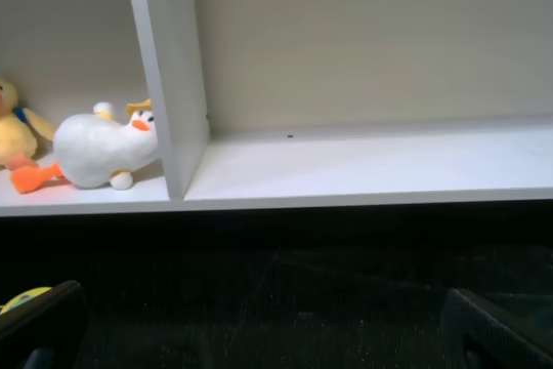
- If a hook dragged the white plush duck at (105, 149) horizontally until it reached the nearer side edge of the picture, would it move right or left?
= left
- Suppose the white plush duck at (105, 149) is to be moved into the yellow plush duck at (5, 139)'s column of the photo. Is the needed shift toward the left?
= yes
